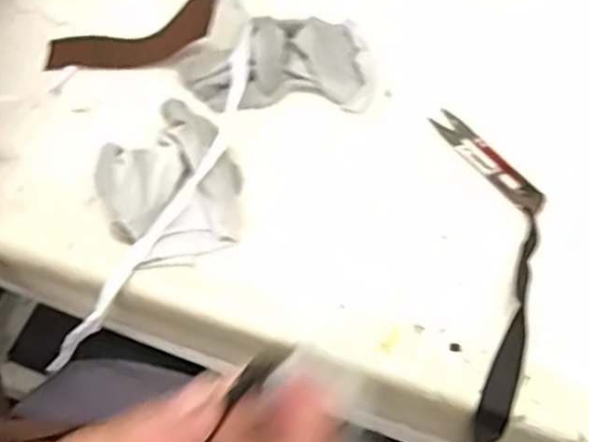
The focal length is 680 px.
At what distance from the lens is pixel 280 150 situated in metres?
0.454

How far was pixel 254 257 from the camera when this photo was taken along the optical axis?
16.58 inches

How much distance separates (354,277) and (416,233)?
5.3 centimetres

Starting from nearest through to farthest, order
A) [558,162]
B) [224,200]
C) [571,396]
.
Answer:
[571,396], [224,200], [558,162]

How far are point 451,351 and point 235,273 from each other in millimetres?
135

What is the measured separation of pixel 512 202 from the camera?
45.0 cm

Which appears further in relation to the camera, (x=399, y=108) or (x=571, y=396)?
(x=399, y=108)

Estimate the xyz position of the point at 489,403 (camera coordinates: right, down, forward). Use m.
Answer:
(0.107, 0.100, 0.376)

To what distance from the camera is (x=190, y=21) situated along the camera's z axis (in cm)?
49.1

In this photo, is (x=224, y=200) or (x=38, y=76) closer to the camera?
(x=224, y=200)

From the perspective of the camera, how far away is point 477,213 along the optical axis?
44.6 cm

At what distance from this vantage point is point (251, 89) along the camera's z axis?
1.563 ft

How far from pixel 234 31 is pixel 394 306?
0.790 feet

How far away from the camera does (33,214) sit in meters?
0.425

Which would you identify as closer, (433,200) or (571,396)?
(571,396)

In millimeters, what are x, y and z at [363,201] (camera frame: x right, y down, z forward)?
(45, -13, 449)

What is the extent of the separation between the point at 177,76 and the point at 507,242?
9.99 inches

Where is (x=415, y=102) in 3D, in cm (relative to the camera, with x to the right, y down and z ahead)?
(8.7, -8.6, 49.5)

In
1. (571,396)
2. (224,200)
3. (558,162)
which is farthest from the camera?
(558,162)

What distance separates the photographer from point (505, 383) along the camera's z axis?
1.235 ft

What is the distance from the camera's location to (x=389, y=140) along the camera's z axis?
475 mm

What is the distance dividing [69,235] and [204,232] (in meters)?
0.084

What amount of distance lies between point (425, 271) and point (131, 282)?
18.0cm
